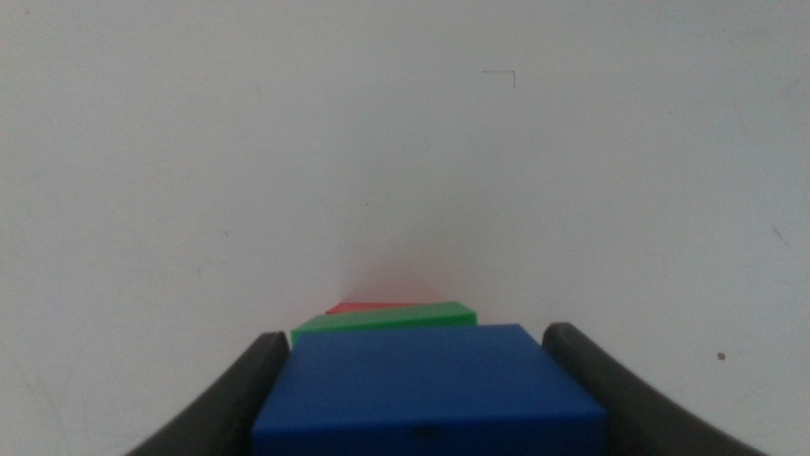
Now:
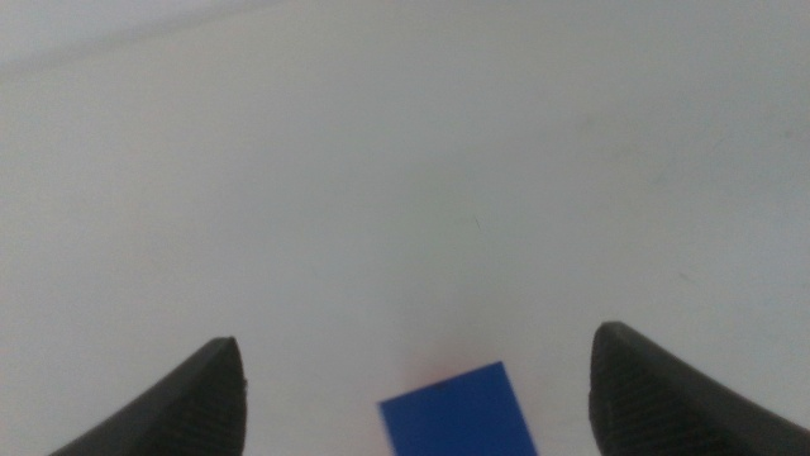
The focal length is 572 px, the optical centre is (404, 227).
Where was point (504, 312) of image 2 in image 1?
[511, 220]
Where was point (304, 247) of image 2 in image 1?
[256, 56]
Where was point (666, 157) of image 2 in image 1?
[797, 63]
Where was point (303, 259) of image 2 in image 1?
[251, 72]
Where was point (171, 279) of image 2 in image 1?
[55, 51]
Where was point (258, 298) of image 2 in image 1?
[175, 112]
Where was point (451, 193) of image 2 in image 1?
[485, 32]
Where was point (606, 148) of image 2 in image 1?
[722, 27]
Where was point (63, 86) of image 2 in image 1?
out of view
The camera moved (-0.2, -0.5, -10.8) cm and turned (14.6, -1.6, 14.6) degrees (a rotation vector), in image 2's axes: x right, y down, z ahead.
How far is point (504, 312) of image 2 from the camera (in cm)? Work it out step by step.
Same point in image 1: (511, 220)
Lens distortion: small
Without the rotation = (511, 220) rotated by (-14.6, 1.6, -14.6) degrees = (544, 337)
Disparity in x = 544 − 504 = 40 px
Pixels from centre = 544 − 404 = 140 px
Depth = (focal length × move right − pixels from centre × move ahead) / disparity = (572 × (-0.2) − 140 × (-10.8)) / 40 = (-114.4 − (-1512)) / 40 = 1397.6 / 40 = 34.9 cm
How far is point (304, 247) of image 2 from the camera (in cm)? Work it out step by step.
Same point in image 1: (256, 56)
Lens distortion: small
Without the rotation = (256, 56) rotated by (-14.6, 1.6, -14.6) degrees = (259, 244)
Disparity in x = 259 − 304 = -45 px
Pixels from centre = 259 − 404 = -145 px
Depth = (focal length × move right − pixels from centre × move ahead) / disparity = (572 × (-0.2) − (-145) × (-10.8)) / (-45) = (-114.4 − 1566) / (-45) = -1680.4 / (-45) = 37.3 cm
